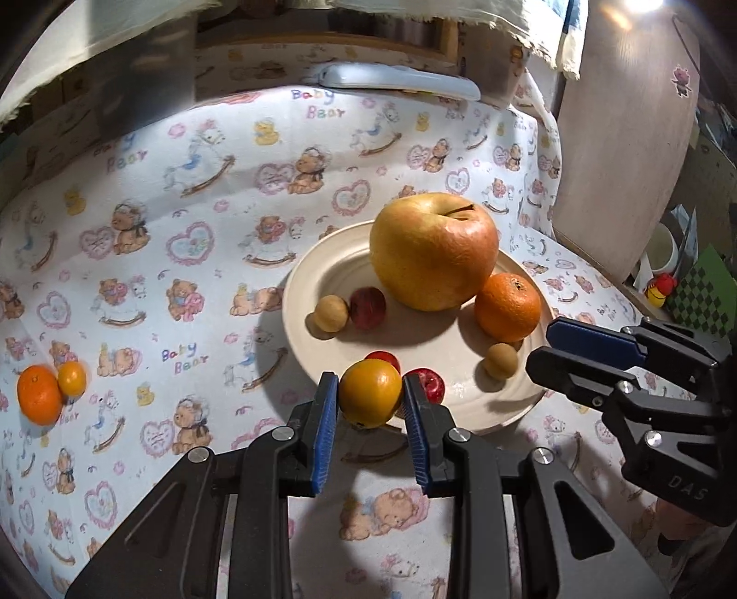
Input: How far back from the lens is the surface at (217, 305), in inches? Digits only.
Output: 7.8
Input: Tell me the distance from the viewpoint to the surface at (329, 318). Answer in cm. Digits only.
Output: 17.7
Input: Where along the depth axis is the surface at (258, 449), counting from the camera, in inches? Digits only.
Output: 2.7
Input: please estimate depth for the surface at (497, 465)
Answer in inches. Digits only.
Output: 2.5
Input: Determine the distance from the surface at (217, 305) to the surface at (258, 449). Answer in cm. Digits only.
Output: 15.9
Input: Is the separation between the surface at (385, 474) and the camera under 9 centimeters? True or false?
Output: False.
